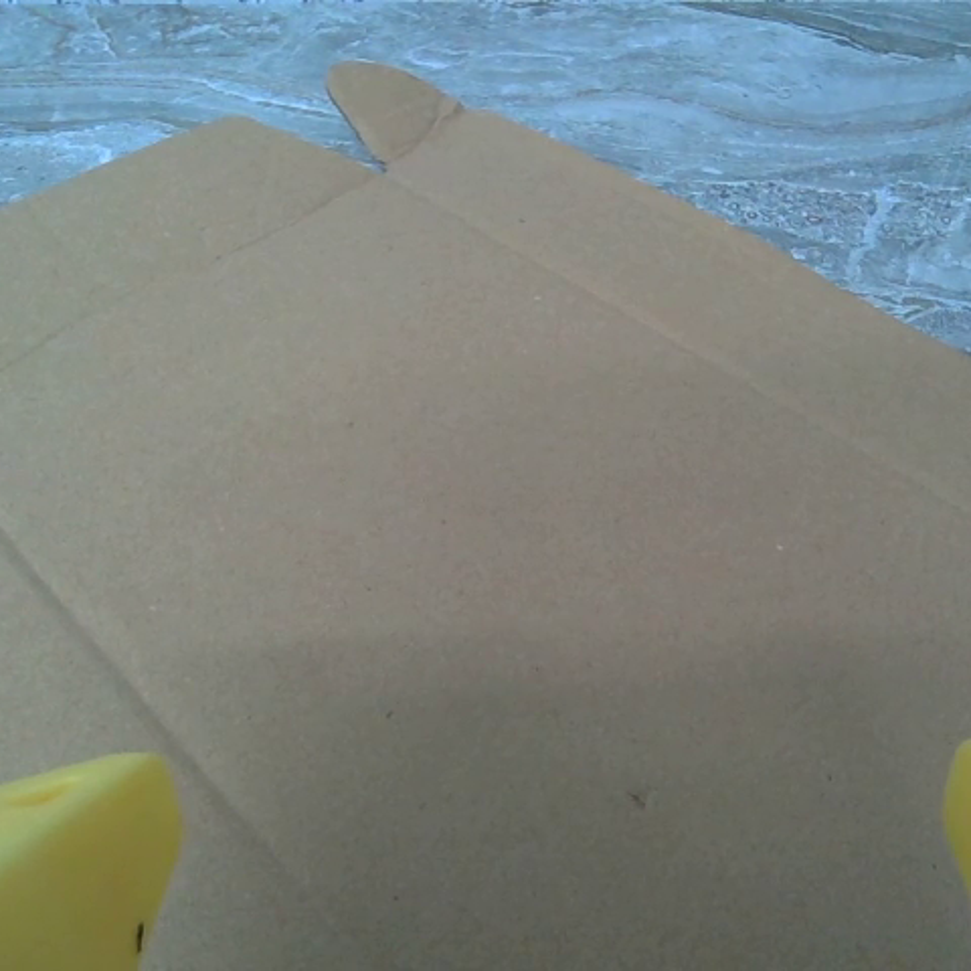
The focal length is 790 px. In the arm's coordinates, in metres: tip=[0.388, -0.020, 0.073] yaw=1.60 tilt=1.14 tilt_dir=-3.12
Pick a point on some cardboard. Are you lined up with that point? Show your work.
Cardboard: at (561, 581)
Spot straight below the gripper: (554, 898)
Gap right in the picture ≈ 0.003 m
Gap up in the picture ≈ 0.063 m
Picture right, in the arm's axes = (cos(yaw), sin(yaw)) = (cos(1.60), sin(1.60)) = (-0.029, 1.000)
Picture up, in the arm's axes = (-sin(yaw), cos(yaw)) = (-1.000, -0.029)
Move = gap right * picture right + gap up * picture up = 0.003 * (-0.029, 1.000) + 0.063 * (-1.000, -0.029) = (-0.063, 0.001) m
Goal = tip + move = (0.388, -0.020) + (-0.063, 0.001) = (0.325, -0.019) m
Distance to move = sqrt((-0.063)^2 + 0.001^2) = 0.063 m
Lined up (within 0.02 m)? 0.063 >= 0.02, so no
